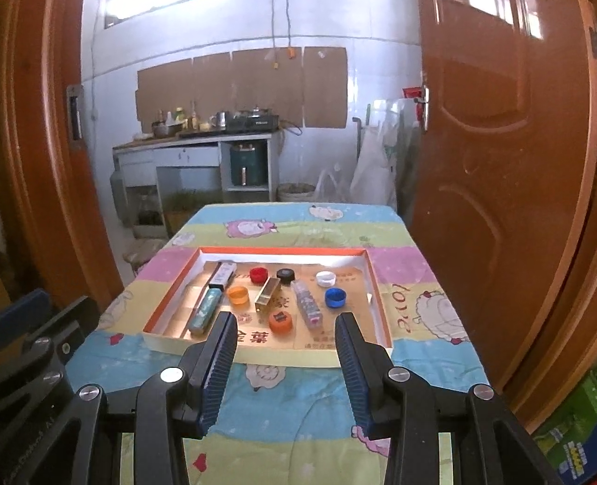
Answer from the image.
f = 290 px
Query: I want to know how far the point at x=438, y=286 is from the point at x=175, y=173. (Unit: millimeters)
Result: I'd say 2077 mm.
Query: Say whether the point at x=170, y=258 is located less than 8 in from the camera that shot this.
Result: No.
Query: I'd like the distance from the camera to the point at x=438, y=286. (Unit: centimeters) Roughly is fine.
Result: 44 cm from the camera.
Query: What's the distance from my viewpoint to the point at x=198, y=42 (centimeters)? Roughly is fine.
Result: The point at x=198, y=42 sits about 184 cm away.
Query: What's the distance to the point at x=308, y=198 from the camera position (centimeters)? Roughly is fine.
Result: The camera is 197 cm from the point at x=308, y=198.
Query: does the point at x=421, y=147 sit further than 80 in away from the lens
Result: No.
